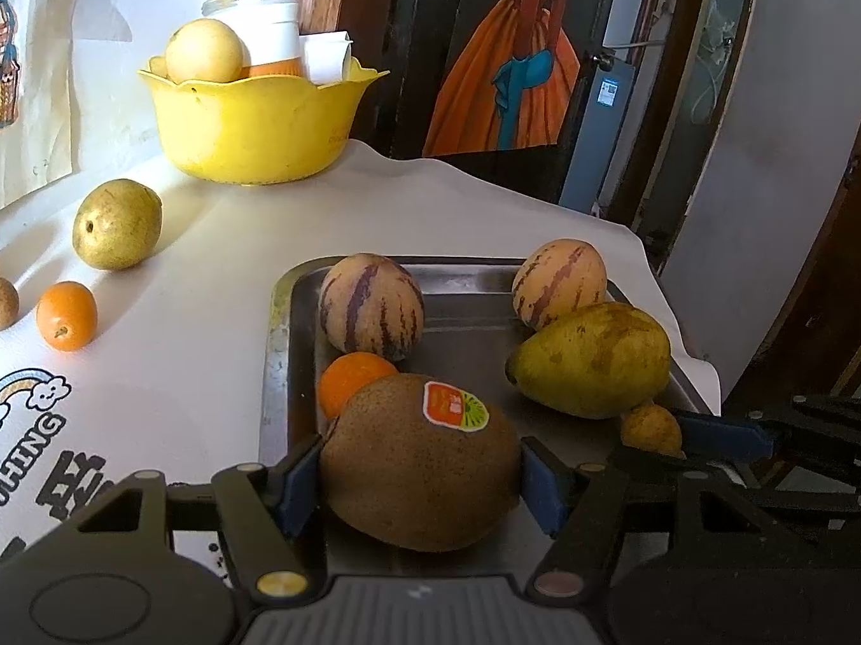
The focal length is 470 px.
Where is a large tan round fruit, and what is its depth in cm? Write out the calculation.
Position in the image: (562, 278)
Edges: (513, 299), (602, 259)
Size in the image = sqrt((602 - 513)^2 + (299 - 259)^2) = 98 px
True size ≈ 5.2 cm
Depth = focal length * true size / size in the image = 470 * 5.2 / 98 = 24.9 cm
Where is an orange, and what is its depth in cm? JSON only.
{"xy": [64, 312], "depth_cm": 16.9}
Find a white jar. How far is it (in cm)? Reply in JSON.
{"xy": [262, 16], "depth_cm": 27.9}
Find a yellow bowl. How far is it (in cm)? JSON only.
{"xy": [262, 128], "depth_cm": 30.3}
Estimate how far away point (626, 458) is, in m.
0.167
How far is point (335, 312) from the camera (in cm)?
20.4
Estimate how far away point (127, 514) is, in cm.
7.7
